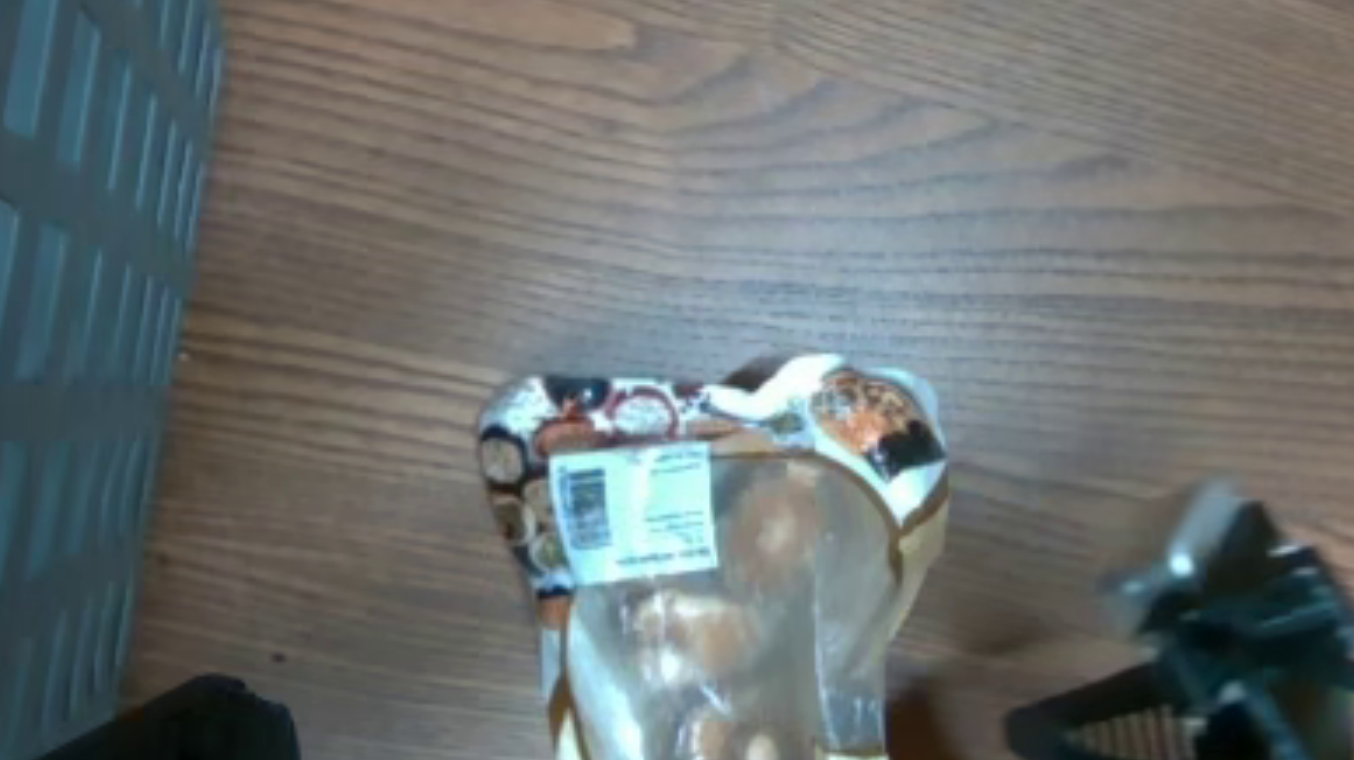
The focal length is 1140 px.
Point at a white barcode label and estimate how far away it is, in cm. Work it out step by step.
Location: (631, 495)
Edges: (557, 521), (710, 506)
Size in the image = √((710 − 557)² + (521 − 506)²) = 154 px
Actual size ≈ 4.7 cm
Depth = focal length × actual size ÷ size in the image = 1140 × 4.7 ÷ 154 = 34.8 cm
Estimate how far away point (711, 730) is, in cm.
37.3
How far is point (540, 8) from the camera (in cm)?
37.5
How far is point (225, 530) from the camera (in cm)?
34.0
